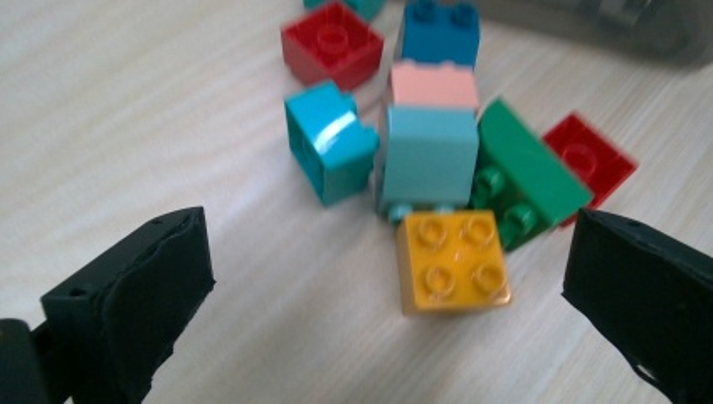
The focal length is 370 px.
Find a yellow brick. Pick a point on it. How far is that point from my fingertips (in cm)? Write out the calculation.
Where the fingertips would meet: pixel (387, 226), depth ≈ 11.4 cm
Yellow brick: pixel (449, 251), depth ≈ 12.0 cm
Ahead = object depth - fingertip depth = 12.0 - 11.4 = 0.6 cm
Right of the fingertips ≈ 2.1 cm
Down from the fingertips ≈ 0.9 cm
Total distance = √(ahead² + right² + down²) = √(0.6² + 2.1² + 0.9²) = 2.4 cm
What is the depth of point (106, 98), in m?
0.158
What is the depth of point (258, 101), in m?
0.164
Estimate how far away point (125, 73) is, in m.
0.164
